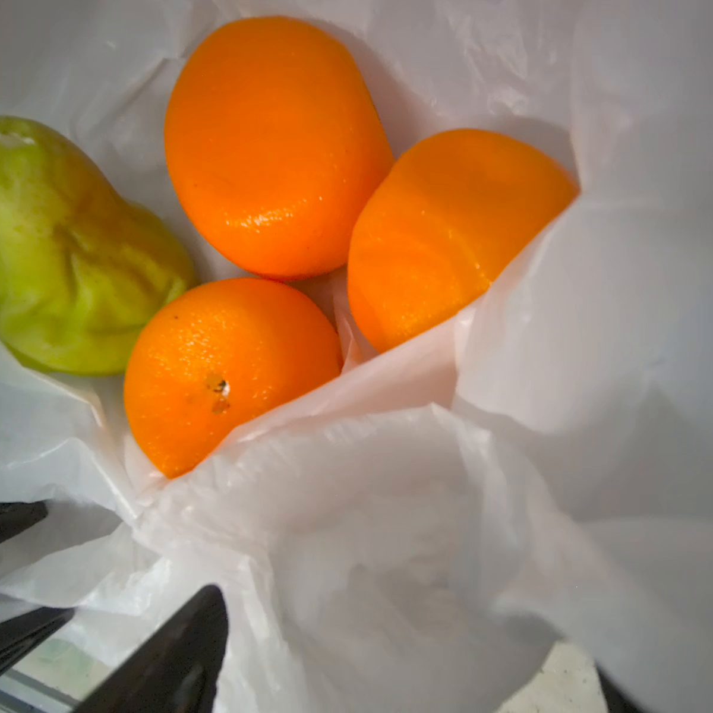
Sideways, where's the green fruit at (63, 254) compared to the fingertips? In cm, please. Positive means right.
-10.2
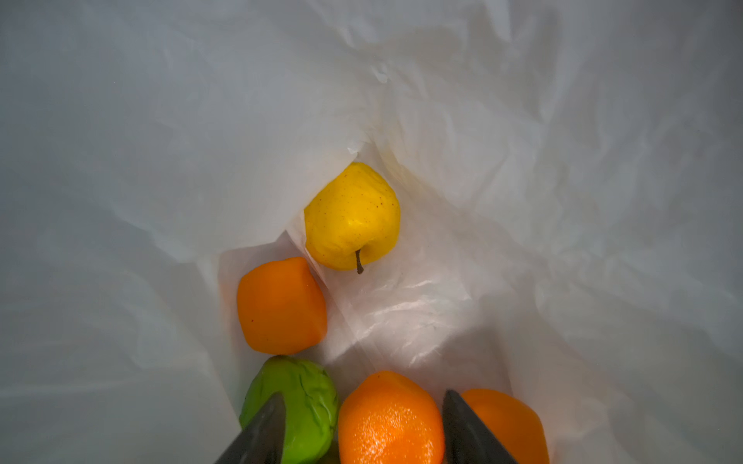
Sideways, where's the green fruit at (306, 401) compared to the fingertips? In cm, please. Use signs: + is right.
-3.5
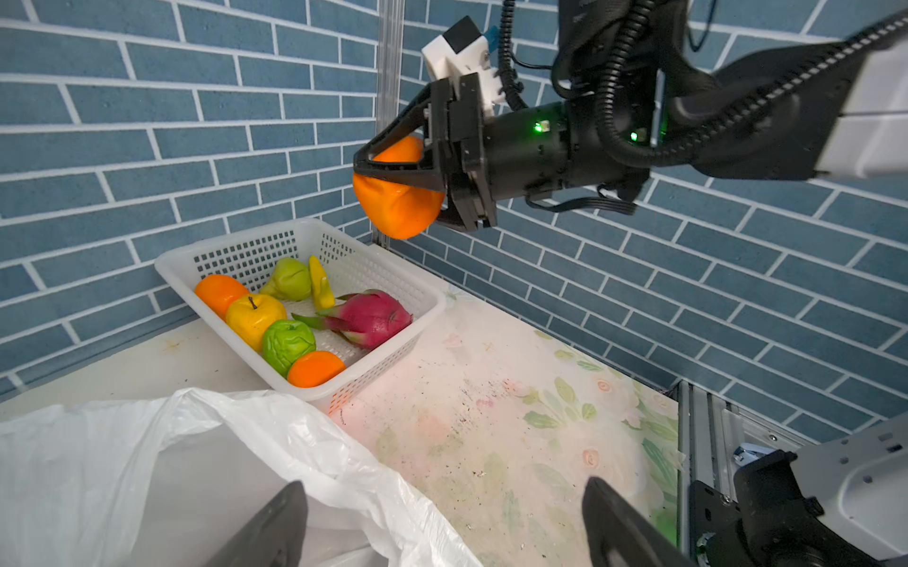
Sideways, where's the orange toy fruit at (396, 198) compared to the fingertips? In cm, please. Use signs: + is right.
-3.1
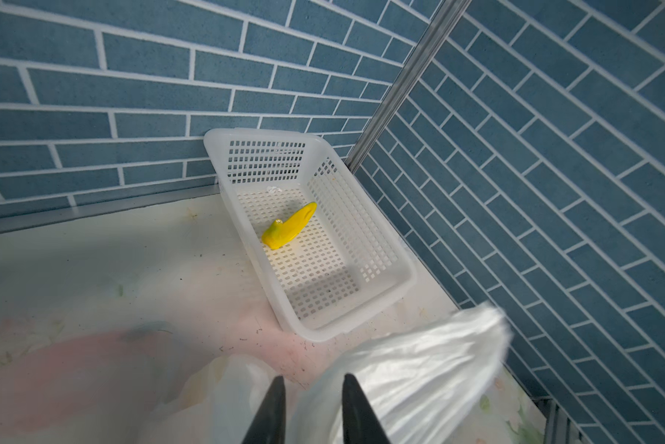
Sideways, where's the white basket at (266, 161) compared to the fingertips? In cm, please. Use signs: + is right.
-8.4
